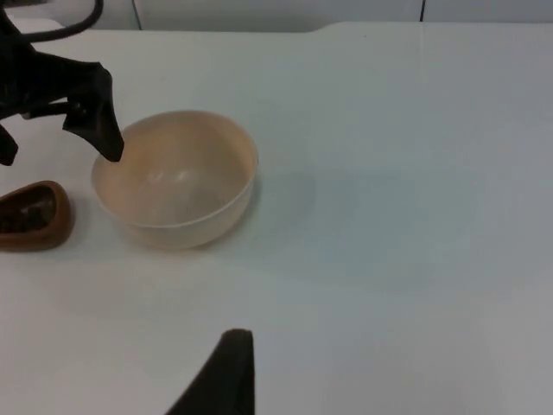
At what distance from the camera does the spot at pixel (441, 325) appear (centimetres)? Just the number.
42.2
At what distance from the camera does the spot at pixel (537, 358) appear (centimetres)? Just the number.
39.9
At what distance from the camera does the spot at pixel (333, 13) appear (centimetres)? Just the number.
72.1
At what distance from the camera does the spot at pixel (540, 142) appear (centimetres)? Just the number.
55.0
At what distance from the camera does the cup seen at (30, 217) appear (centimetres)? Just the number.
51.3
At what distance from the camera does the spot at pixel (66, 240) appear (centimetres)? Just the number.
50.4
